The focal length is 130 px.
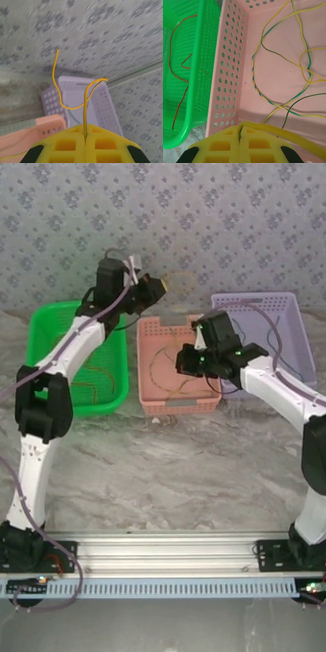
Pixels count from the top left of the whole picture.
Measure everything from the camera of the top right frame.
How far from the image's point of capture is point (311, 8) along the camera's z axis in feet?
0.76

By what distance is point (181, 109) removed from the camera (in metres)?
0.35

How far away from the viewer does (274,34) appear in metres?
0.26

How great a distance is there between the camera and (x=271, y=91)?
9.74 inches

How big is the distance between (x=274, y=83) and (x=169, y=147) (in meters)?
0.22

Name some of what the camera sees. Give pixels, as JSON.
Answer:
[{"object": "red-orange cable", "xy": [180, 103]}, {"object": "blurred yellow strand", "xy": [291, 137]}]

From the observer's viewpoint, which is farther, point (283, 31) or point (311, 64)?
point (283, 31)

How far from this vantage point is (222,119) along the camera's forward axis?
22.5cm

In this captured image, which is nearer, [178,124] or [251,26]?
[251,26]

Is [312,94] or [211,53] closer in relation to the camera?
[312,94]

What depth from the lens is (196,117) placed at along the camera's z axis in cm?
23.3

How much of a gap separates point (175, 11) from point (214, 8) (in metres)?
0.18

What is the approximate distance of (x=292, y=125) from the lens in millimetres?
222

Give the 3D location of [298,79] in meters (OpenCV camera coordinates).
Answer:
(0.091, -0.004, 0.228)

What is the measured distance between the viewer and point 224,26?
8.97 inches

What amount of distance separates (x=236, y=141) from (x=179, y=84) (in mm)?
357

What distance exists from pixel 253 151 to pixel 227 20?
0.741ft

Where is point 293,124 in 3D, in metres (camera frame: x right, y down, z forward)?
(0.080, 0.071, 0.222)
